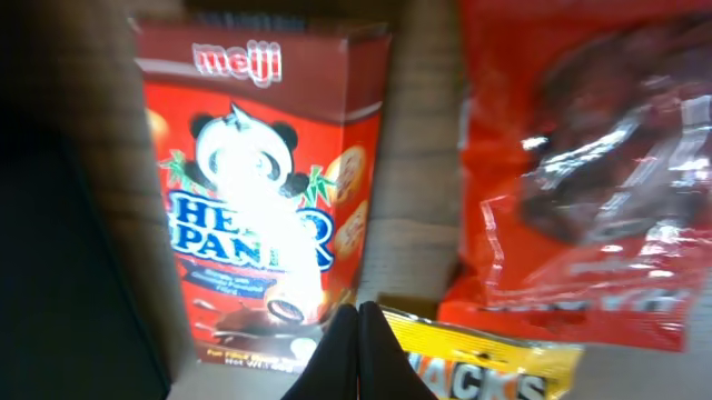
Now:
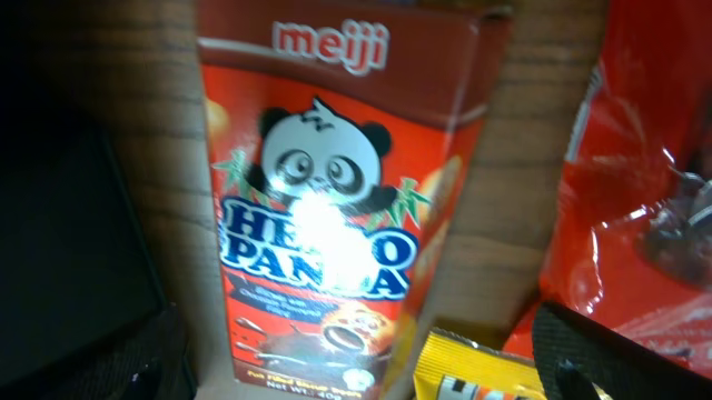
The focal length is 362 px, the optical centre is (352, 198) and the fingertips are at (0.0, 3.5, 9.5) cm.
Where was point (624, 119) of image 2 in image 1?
[491, 111]
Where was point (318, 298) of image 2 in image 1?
[258, 275]
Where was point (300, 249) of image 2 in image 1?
[238, 232]
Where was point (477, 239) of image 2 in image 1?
[402, 221]
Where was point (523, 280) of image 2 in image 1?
[447, 255]
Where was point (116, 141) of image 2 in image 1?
[81, 152]
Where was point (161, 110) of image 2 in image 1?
[117, 122]
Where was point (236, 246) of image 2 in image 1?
[184, 233]
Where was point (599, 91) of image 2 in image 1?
[471, 89]
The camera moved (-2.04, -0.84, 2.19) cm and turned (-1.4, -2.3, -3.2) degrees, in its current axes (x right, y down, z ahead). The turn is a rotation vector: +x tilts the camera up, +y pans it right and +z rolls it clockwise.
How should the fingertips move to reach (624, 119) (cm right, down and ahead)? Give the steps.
In image 1: (491, 111)
Lens distortion: small
Corrected for the turn = (491, 111) rotated by (1.4, 2.3, 3.2) degrees = (514, 109)
Shift in x = 514 - 624 = -110 px
Pixels from centre = 514 - 352 = 162 px
Depth = (focal length · move right - pixels from centre · move ahead) / shift = (362 · (-2.04) - 162 · 2.19) / (-110) = (-738.48 - 354.78) / (-110) = -1093.26 / (-110) = 9.9 cm
Right of the camera = (x - centre x) · depth / focal length = (624 - 352) · 9.9 / 362 = 7.4 cm
Down from the camera = (y - centre y) · depth / focal length = (119 - 198) · 9.9 / 362 = -2.2 cm
Offset = (right, down, depth) - fingertips = (7.4, -2.2, 9.9) - (0.0, 3.5, 9.5) = (7.4, -5.7, 0.4) cm
Between the fingers? no
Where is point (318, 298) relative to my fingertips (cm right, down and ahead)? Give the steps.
In image 1: (258, 275)
Lens distortion: small
Corrected for the turn = (258, 275) rotated by (1.4, 2.3, 3.2) degrees = (270, 260)
Shift in x = 270 - 318 = -48 px
Pixels from centre = 270 - 352 = -82 px
Depth = (focal length · move right - pixels from centre · move ahead) / shift = (362 · (-2.04) - (-82) · 2.19) / (-48) = (-738.48 - (-179.58)) / (-48) = -558.9 / (-48) = 11.6 cm
Right of the camera = (x - centre x) · depth / focal length = (318 - 352) · 11.6 / 362 = -1.1 cm
Down from the camera = (y - centre y) · depth / focal length = (298 - 198) · 11.6 / 362 = 3.2 cm
Offset = (right, down, depth) - fingertips = (-1.1, 3.2, 11.6) - (0.0, 3.5, 9.5) = (-1.1, -0.3, 2.1) cm
Between the fingers? no
